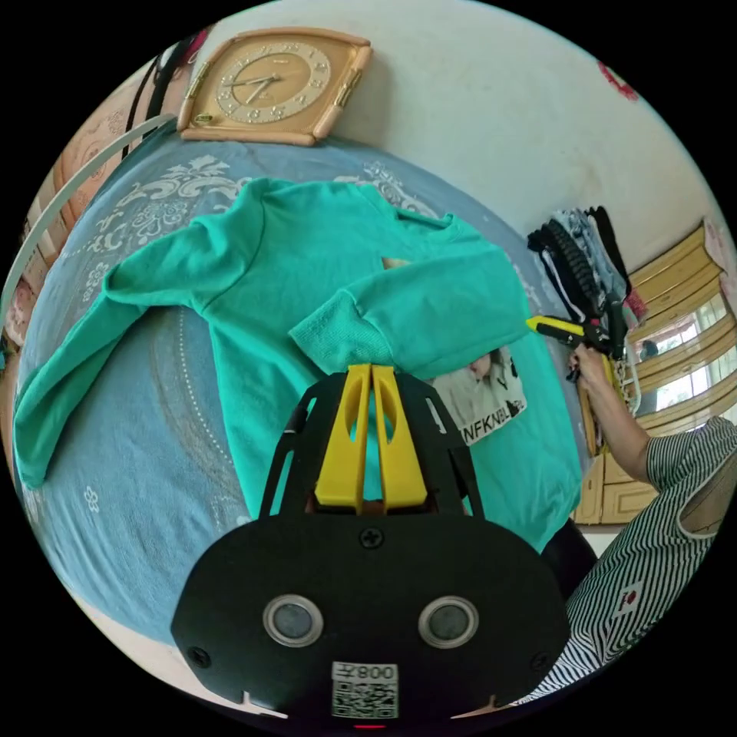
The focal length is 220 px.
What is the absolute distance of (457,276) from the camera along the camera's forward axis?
368 mm

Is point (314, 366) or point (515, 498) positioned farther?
point (515, 498)

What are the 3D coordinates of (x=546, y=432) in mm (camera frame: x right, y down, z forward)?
(385, 124, 370)

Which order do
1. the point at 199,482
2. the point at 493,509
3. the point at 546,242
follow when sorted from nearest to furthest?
the point at 199,482
the point at 493,509
the point at 546,242

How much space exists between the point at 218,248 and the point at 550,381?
67.7 centimetres

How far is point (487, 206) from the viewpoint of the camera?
666 mm

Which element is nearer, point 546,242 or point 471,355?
point 471,355

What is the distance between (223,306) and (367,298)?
0.16 meters

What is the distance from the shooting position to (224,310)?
16.8 cm

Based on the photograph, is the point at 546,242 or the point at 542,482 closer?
the point at 542,482

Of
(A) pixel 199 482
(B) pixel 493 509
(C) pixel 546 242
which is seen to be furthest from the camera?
(C) pixel 546 242

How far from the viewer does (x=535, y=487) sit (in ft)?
1.00

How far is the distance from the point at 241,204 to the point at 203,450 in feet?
0.88

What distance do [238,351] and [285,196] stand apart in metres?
0.26

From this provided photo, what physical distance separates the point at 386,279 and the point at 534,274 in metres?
0.81

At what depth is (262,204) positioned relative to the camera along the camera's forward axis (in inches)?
9.01

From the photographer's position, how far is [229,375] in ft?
0.55

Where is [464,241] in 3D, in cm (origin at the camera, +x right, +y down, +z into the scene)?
(22.6, -32.6, 43.7)

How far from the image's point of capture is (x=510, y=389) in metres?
0.35

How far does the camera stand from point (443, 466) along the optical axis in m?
0.07

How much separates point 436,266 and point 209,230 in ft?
1.14

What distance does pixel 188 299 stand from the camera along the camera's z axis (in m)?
0.15

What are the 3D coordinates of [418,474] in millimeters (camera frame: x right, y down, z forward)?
(16, 33, 68)
